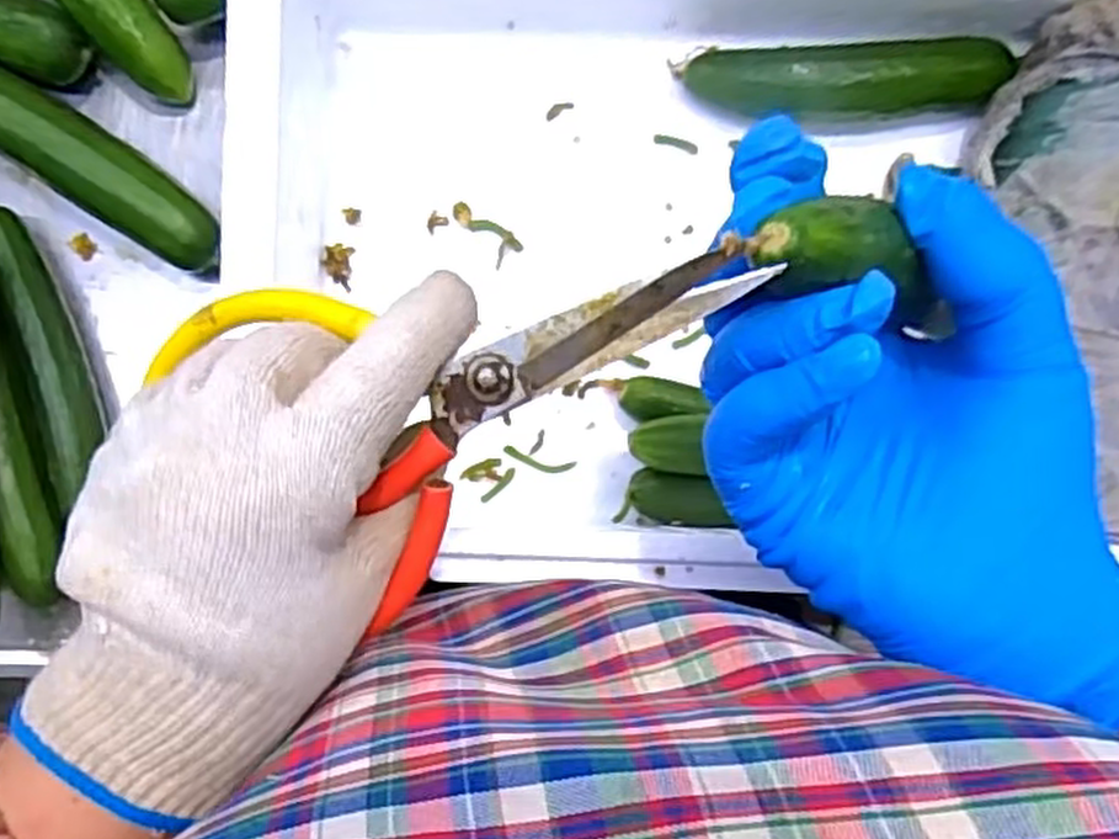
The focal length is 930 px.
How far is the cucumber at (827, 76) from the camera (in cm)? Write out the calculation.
Endpoints: (681, 86), (1018, 67)
True size: about 15.5 cm
Size in the image = sqrt((1018 - 681)^2 + (86 - 67)^2) = 338 px
Distance from the camera = focal length * true size / size in the image = 930 * 15.5 / 338 = 42.6 cm
